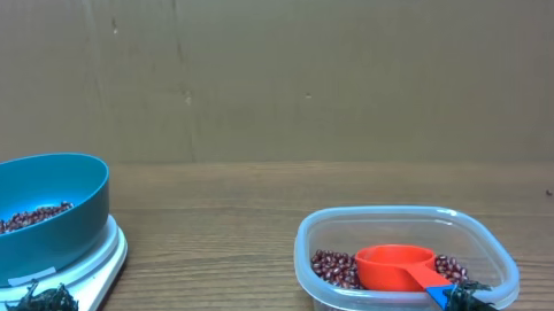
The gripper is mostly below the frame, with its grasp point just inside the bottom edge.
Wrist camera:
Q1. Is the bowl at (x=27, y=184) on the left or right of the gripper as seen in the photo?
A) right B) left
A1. B) left

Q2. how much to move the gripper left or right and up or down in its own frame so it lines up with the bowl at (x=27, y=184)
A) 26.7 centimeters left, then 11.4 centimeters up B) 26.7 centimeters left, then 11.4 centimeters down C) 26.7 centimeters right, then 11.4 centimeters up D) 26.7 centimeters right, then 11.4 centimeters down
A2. B) 26.7 centimeters left, then 11.4 centimeters down

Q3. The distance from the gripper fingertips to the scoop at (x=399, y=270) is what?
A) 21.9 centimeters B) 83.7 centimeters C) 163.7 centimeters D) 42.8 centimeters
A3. A) 21.9 centimeters

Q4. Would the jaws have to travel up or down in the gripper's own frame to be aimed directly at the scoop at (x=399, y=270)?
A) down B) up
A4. A) down

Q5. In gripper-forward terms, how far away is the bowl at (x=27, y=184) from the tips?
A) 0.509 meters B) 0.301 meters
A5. B) 0.301 meters

